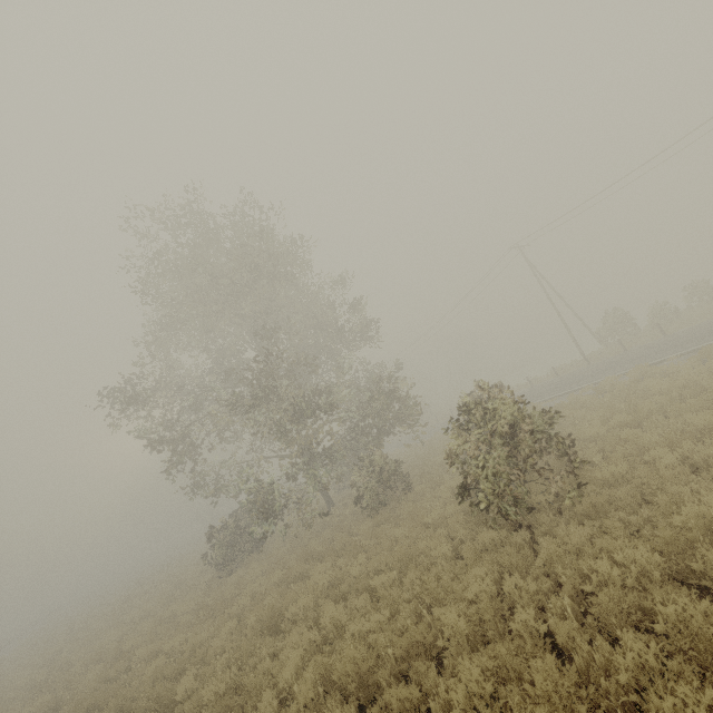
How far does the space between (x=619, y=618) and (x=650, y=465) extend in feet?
14.1

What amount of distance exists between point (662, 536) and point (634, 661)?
191 cm

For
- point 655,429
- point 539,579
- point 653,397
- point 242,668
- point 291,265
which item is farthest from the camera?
point 291,265

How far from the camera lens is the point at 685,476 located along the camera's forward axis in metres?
6.57

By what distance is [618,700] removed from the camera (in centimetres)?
378

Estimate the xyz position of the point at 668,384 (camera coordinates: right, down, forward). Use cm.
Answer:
(1056, 96, 1205)

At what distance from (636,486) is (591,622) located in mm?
4069

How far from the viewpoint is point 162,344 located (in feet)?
68.3

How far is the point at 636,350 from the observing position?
71.2 feet

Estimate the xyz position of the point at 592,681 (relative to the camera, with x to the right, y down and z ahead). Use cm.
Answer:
(262, 361, 396)

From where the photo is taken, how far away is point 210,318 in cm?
2027

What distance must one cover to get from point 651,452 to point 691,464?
0.66 m

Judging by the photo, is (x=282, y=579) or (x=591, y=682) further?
(x=282, y=579)

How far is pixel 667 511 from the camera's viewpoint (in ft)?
19.1

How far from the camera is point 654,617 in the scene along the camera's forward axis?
4.31 meters

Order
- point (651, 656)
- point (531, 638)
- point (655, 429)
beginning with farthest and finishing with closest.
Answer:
point (655, 429) > point (531, 638) > point (651, 656)

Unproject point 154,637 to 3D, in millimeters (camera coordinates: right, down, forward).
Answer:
(-7475, 10400, 13180)

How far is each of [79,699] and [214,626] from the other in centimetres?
361

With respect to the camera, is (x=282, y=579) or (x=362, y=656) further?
(x=282, y=579)

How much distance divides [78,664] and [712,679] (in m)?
20.9

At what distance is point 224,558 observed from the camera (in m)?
18.6

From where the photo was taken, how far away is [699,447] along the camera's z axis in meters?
7.39
